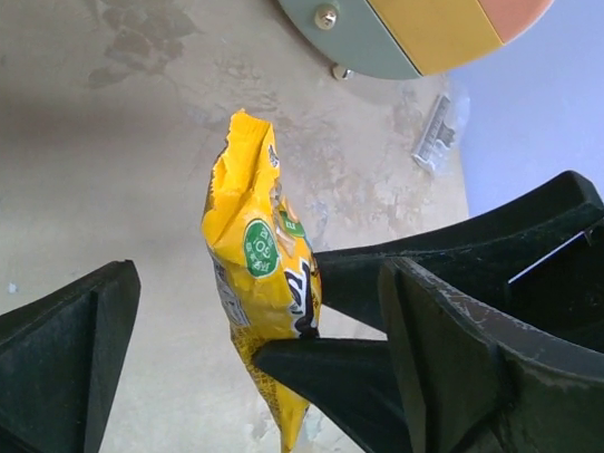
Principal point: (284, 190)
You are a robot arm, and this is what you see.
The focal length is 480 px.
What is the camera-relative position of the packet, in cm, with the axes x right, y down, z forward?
(-0.9, 1.1, 13.1)

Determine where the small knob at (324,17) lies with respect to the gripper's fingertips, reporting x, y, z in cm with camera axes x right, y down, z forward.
(4.4, -18.0, 28.3)

